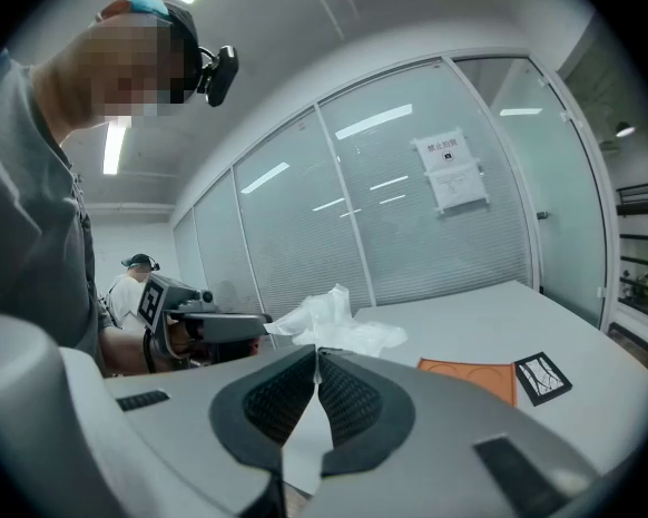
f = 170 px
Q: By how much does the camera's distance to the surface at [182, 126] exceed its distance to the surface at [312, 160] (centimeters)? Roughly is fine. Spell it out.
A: forty-nine centimetres
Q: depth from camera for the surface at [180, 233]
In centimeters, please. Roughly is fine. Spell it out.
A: two hundred forty centimetres
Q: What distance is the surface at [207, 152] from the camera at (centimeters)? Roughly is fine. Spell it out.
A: one hundred eighty centimetres
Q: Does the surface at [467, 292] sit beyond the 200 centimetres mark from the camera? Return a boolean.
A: false
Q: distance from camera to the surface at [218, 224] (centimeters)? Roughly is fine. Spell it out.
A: one hundred eighty centimetres
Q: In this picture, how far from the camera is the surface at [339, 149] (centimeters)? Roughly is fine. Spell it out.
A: one hundred nine centimetres
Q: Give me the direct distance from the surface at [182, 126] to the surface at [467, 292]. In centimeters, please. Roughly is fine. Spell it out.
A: three hundred eighty-four centimetres
